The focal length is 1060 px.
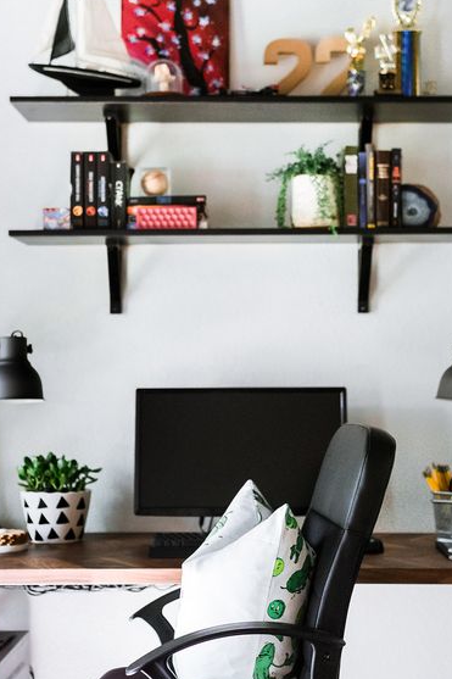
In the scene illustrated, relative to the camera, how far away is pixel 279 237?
10.0ft

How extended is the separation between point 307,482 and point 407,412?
1.40 feet

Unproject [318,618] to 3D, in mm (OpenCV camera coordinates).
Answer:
(179, 539, 2051)

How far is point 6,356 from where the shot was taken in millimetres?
2955

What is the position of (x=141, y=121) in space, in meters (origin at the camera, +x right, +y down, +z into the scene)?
(-0.25, -0.66, 3.22)

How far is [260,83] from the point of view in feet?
10.6

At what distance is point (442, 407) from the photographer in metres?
3.20

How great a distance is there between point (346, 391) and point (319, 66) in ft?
3.24

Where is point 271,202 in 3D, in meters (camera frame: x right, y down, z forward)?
(0.14, -0.41, 3.22)

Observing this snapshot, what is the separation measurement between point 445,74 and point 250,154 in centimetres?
64

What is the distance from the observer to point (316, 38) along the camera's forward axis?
3237 mm

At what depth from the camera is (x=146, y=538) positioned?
3024 mm

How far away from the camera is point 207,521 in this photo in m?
3.17

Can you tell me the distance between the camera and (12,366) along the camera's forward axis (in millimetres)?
2937

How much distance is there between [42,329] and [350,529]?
1464 millimetres

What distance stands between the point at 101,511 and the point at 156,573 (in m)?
0.67

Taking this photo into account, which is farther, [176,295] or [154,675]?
[176,295]

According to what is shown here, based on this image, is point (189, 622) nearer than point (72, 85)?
Yes

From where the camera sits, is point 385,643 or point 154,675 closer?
point 154,675

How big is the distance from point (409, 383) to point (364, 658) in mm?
843

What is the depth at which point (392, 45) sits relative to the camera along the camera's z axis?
3198mm
